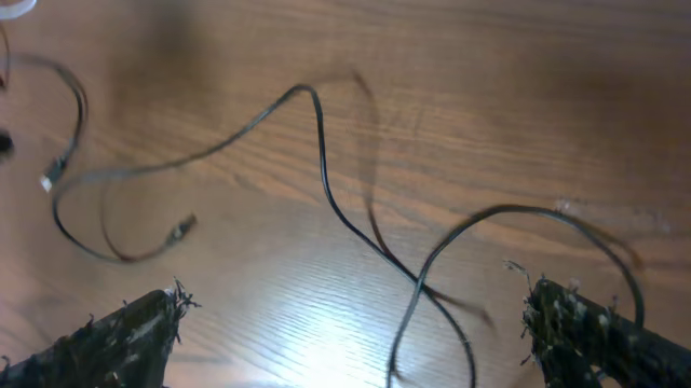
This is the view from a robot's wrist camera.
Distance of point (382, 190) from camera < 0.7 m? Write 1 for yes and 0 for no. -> 1
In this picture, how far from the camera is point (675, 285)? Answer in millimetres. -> 268 mm
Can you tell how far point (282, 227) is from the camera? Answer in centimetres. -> 36.0 cm
